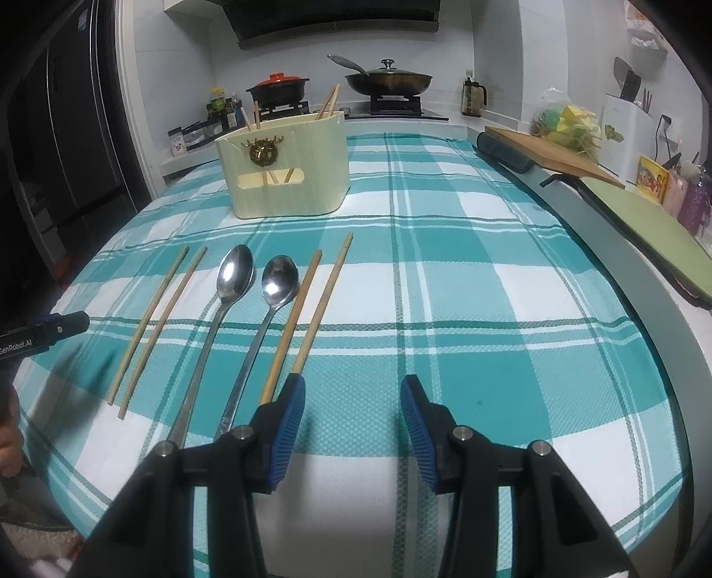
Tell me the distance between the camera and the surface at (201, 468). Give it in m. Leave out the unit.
0.064
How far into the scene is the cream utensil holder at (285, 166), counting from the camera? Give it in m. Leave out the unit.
0.293
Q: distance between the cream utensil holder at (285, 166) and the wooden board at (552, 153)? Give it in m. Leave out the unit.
0.460
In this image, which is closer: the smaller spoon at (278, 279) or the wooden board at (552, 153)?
smaller spoon
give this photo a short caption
cutlery laid out on a kitchen table
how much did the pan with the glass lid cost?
can't tell from the photo
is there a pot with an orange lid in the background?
yes, on the stove
